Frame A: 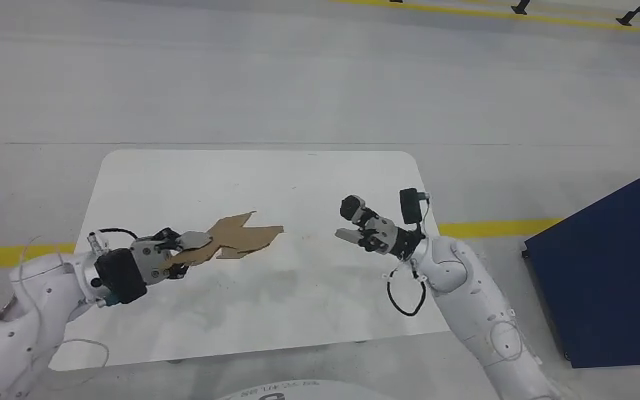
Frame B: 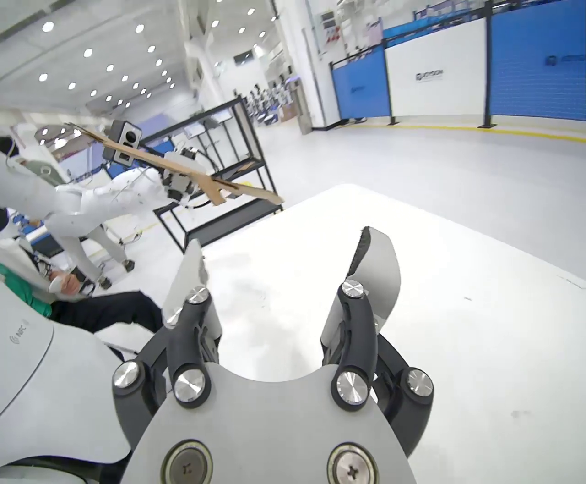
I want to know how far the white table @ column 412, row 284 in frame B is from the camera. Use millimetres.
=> Maybe 370 millimeters.
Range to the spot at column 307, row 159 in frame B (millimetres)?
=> Depth: 3466 millimeters.
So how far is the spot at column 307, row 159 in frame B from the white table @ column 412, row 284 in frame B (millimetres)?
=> roughly 3397 millimeters
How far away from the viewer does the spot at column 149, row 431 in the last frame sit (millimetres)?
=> I'd estimate 53 millimeters.
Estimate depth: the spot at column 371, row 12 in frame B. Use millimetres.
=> It's 3546 millimeters away.
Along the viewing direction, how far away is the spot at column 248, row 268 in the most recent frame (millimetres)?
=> 593 millimeters or so.
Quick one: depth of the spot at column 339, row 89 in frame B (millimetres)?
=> About 3813 millimeters from the camera.
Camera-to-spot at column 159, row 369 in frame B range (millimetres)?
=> Maybe 75 millimeters.
